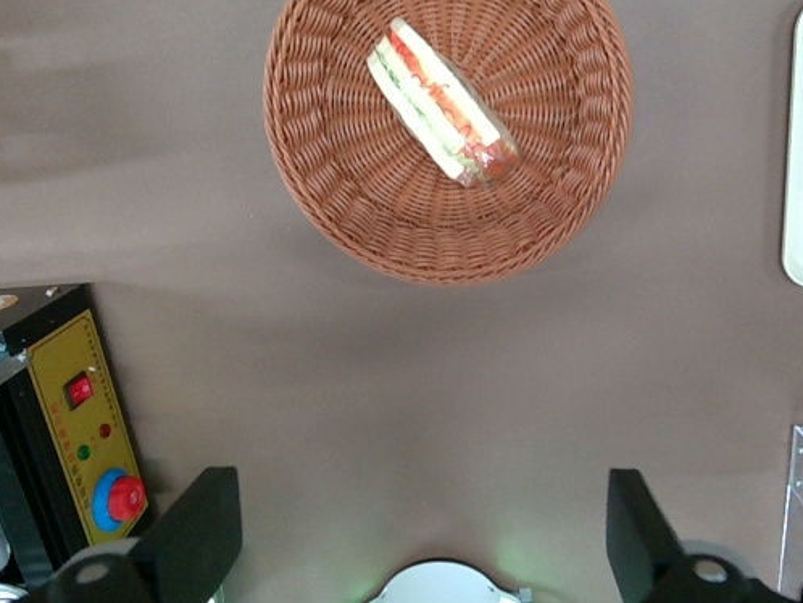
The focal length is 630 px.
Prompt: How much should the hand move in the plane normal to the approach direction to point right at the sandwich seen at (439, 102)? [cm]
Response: 1.2 cm left, 12.9 cm up.

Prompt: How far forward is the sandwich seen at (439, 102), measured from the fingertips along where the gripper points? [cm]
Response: 31.6 cm.

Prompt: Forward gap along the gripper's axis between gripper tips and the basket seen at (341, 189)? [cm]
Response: 40.3 cm.

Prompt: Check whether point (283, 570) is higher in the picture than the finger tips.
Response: No.

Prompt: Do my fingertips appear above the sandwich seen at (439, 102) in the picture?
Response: No.

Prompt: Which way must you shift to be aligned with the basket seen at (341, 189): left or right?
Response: Left.

